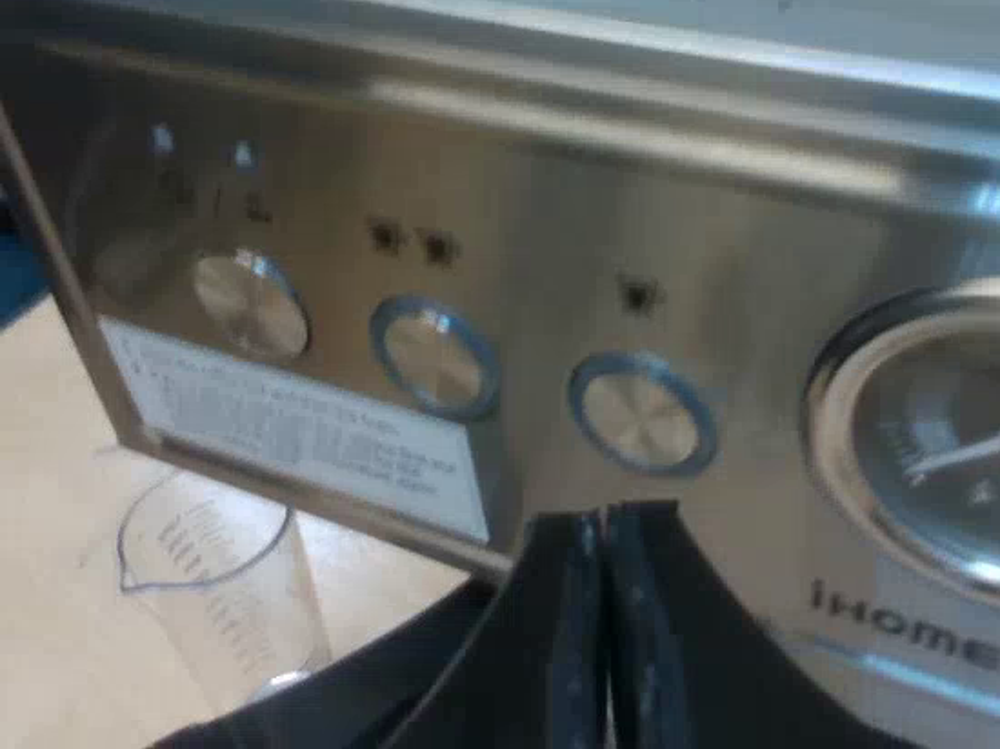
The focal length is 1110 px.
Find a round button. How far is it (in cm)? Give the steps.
Location: (640, 417)
Edges: (582, 363), (700, 467)
Apparent size = √((700 - 582)² + (467 - 363)²) = 157 px
Real size ≈ 2.0 cm
Depth = focal length × real size / apparent size = 1110 × 2.0 / 157 = 14.1 cm
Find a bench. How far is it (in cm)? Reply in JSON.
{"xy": [55, 424], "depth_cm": 54.0}
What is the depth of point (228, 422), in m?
0.183
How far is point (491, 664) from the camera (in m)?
0.082
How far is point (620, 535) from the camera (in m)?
0.108
